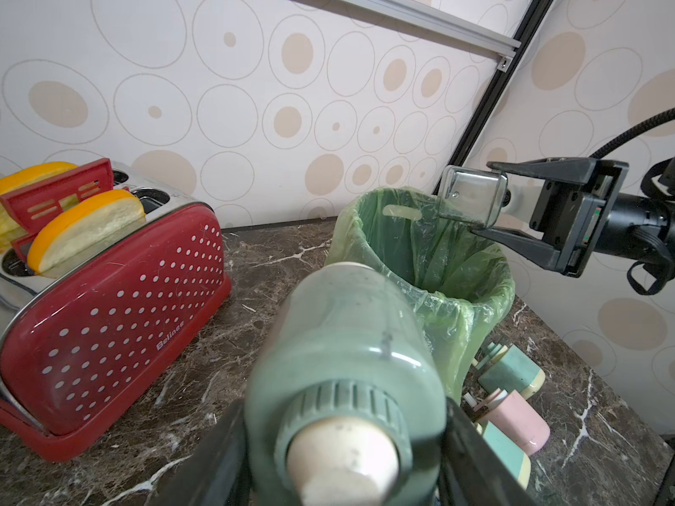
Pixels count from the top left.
[request] depth check: the spot at pixel <649, 242> vs the spot at pixel <287, 481>, which is farther
[reply] The spot at pixel <649, 242>.
[request] Does the spot at pixel <168, 183> appear closer to the camera than the spot at pixel <151, 110> in this picture? Write 1 for yes and 0 for no.
[reply] 0
[request] Figure out whether the spot at pixel <464, 133> or the spot at pixel <171, 475> is nearer the camera.
[reply] The spot at pixel <171, 475>.
[request] How far off is the spot at pixel <7, 218> from whoever took this picture?
[reply] 9.6 in.
[request] distance from the spot at pixel <287, 481> to the spot at pixel <649, 242>?
[reply] 13.2 in.
